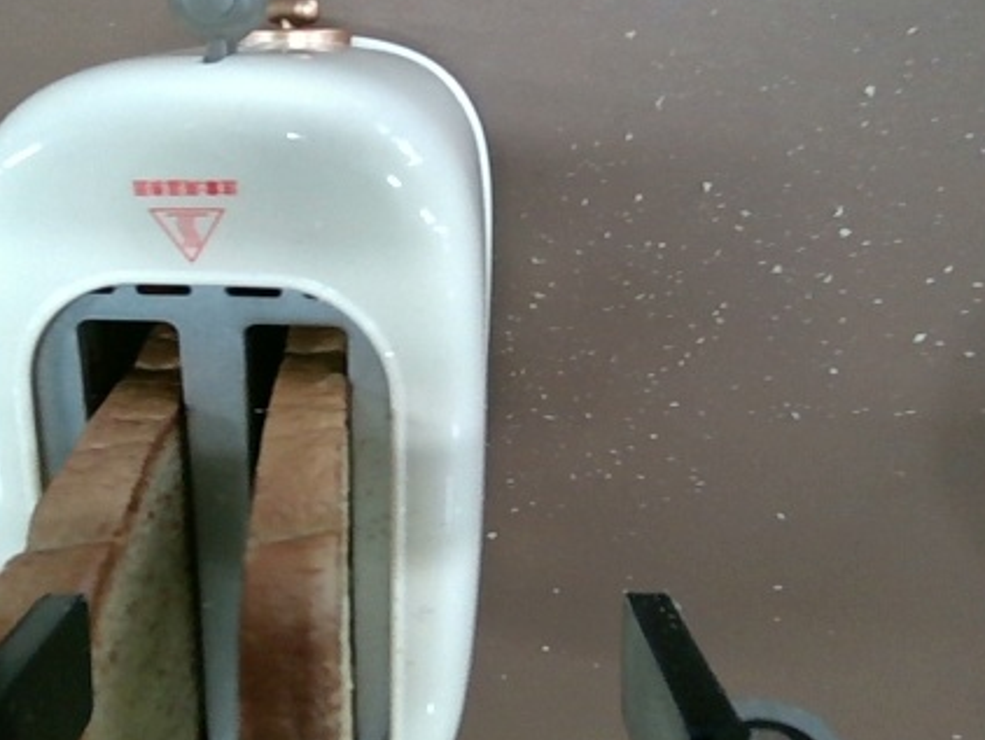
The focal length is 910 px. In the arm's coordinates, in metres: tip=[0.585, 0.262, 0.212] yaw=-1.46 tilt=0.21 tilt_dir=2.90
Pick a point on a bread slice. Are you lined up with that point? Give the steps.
Bread slice: at (297, 577)
Spot straight below the gripper: (359, 613)
Offset right in the image ≈ -0.011 m
Offset up in the image ≈ 0.006 m
Image right, in the arm's axes = (cos(yaw), sin(yaw)) = (cos(-1.46), sin(-1.46)) = (0.111, -0.994)
Image up, in the arm's axes = (-sin(yaw), cos(yaw)) = (0.994, 0.111)
Move = offset right * image right + offset up * image up = -0.011 * (0.111, -0.994) + 0.006 * (0.994, 0.111) = (0.005, 0.012) m
Target = tip + move = (0.585, 0.262) + (0.005, 0.012) = (0.590, 0.274) m
Distance to move = sqrt(0.005^2 + 0.012^2) = 0.013 m
Lined up (within 0.02 m)? 0.013 < 0.02, so yes
